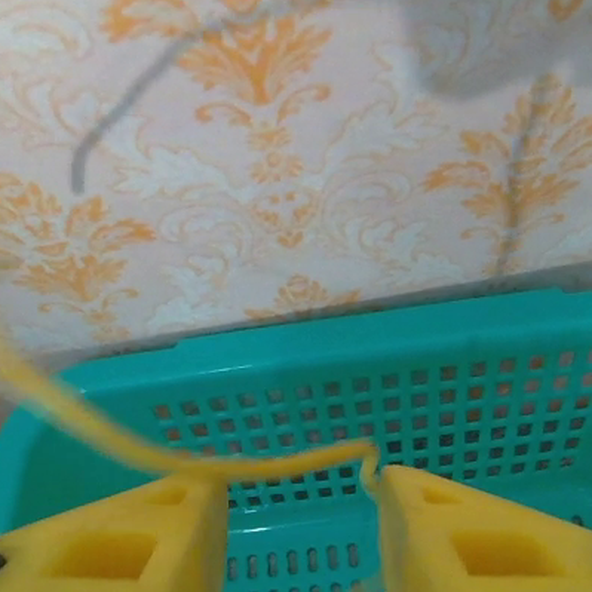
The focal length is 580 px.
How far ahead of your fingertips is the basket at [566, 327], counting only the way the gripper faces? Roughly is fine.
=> 10 centimeters.
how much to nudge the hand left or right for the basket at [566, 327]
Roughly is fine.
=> 9 centimeters to the right.
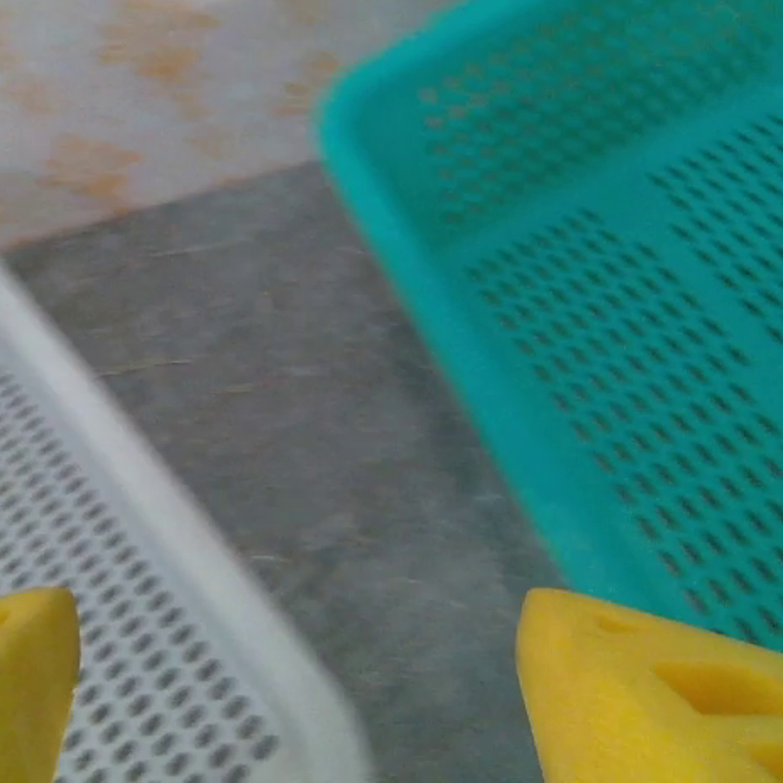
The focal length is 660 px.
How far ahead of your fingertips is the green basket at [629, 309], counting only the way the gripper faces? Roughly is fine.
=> 21 centimeters.
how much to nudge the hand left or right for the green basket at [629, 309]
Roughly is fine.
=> 15 centimeters to the right.
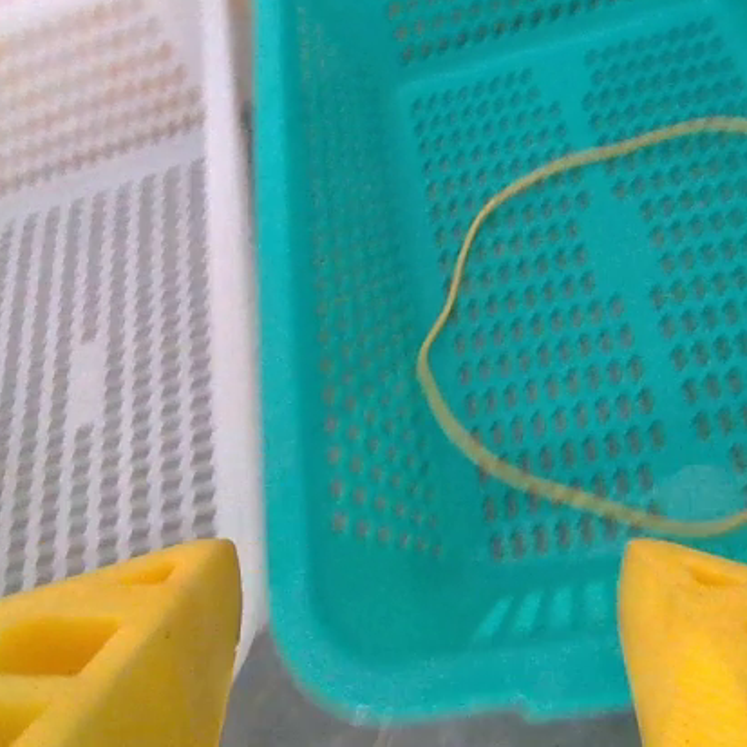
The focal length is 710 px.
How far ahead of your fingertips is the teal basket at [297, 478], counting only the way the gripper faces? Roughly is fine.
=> 9 centimeters.
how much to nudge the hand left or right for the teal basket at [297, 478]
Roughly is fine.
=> 4 centimeters to the left.
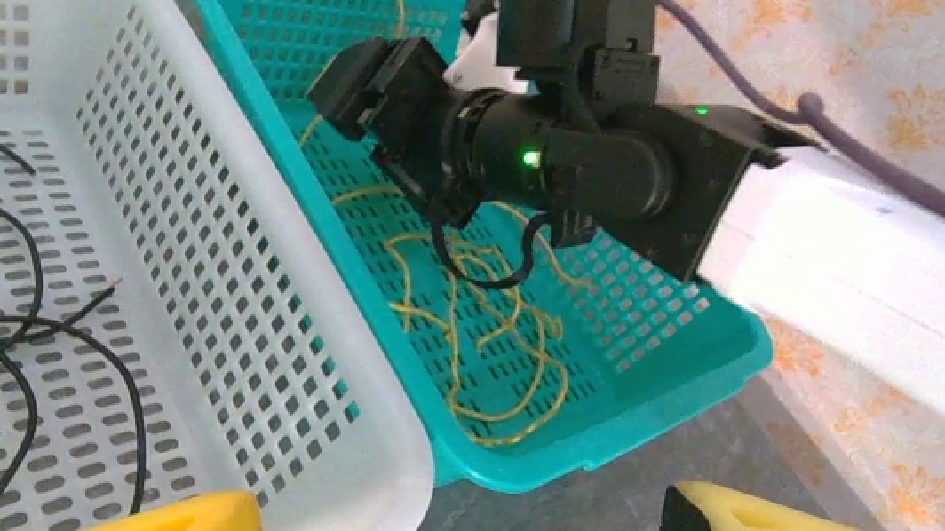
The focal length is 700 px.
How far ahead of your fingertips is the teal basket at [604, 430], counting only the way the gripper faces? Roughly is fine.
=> 17 centimeters.
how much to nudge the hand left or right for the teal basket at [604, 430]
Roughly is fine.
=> 6 centimeters to the right.
